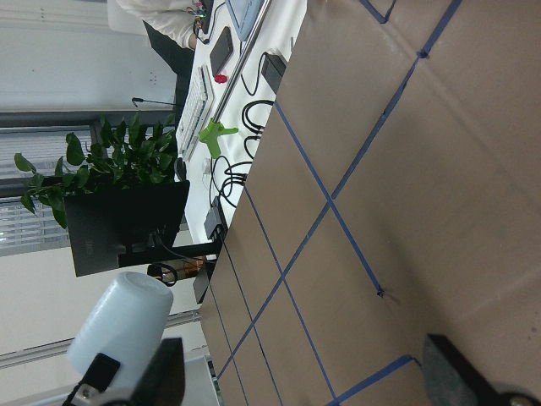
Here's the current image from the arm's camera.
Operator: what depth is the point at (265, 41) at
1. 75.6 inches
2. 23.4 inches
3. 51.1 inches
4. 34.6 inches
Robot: 4
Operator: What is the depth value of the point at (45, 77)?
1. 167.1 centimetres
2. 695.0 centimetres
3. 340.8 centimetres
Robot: 3
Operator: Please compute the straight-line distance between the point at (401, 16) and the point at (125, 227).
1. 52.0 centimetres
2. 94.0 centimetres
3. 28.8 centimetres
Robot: 2
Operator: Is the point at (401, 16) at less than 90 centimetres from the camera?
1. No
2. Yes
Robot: 2
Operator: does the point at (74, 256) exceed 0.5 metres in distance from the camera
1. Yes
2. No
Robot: 1
